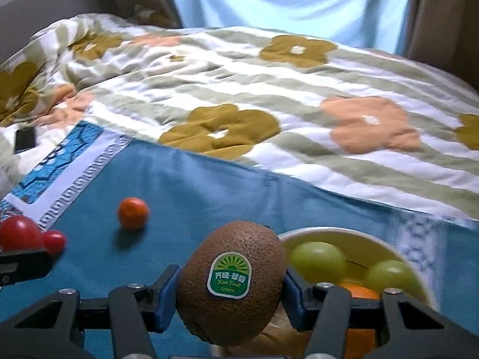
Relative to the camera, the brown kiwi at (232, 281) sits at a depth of 11.4 cm.
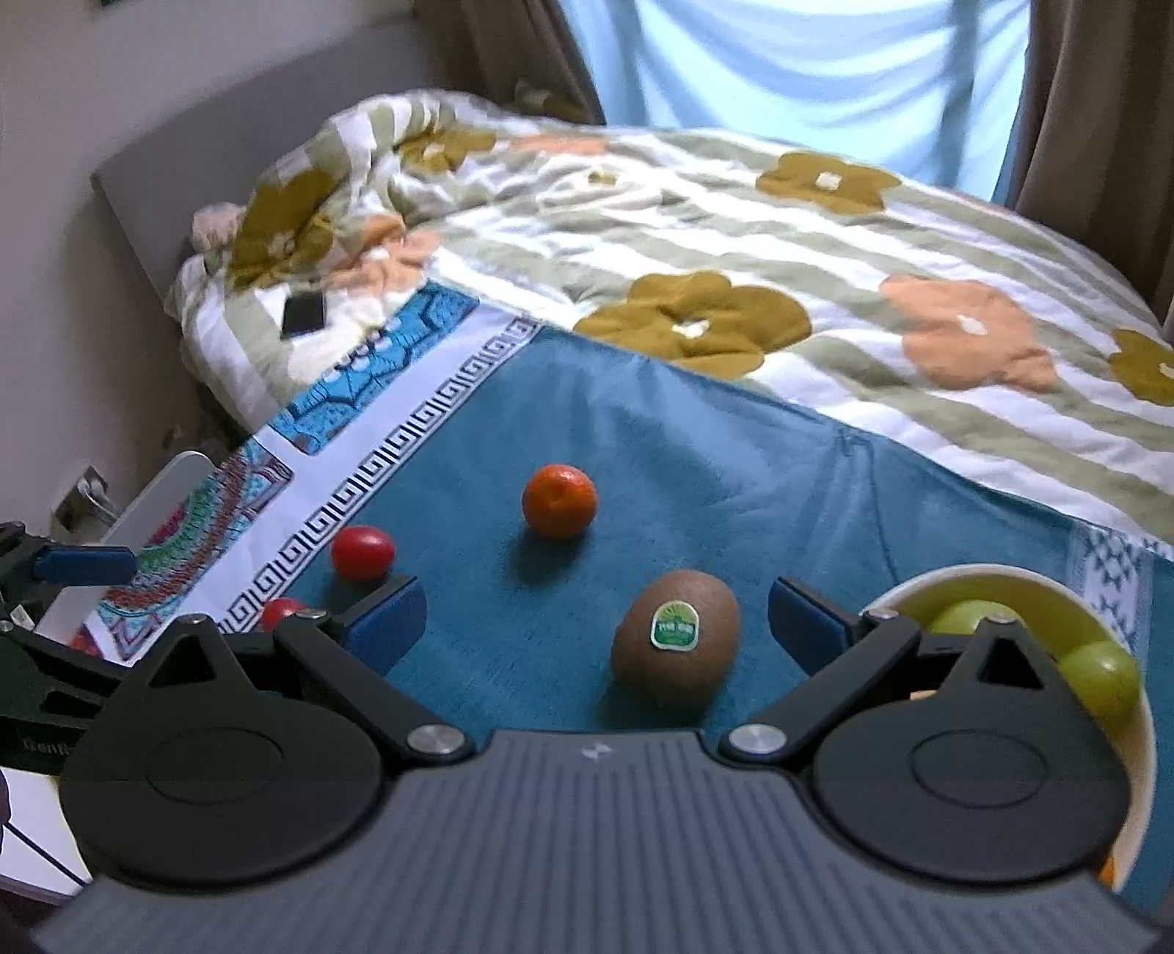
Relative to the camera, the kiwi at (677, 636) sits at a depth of 20.0 cm.
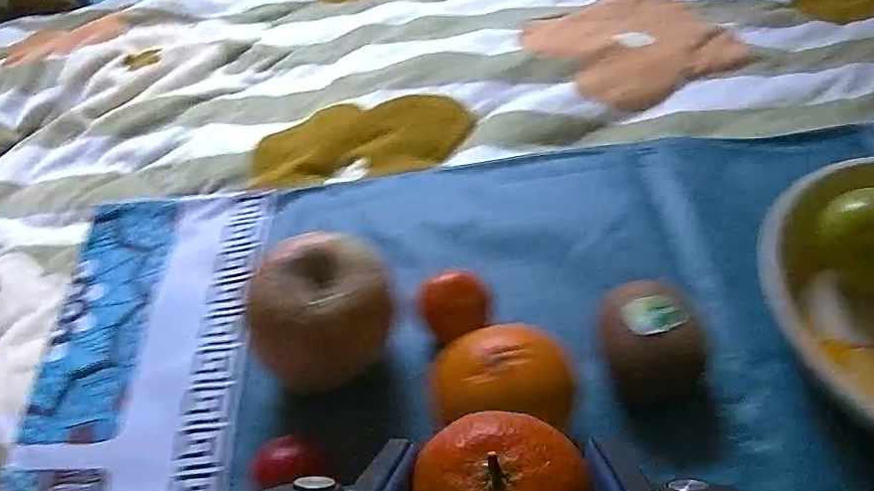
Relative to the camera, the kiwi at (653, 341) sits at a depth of 30.4 cm.
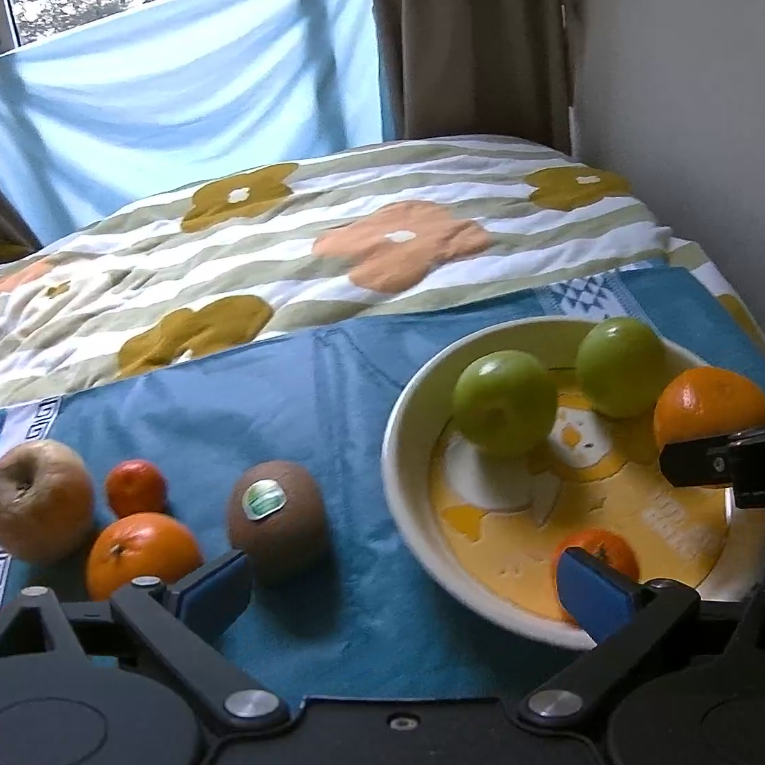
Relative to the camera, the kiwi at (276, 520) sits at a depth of 22.1 cm.
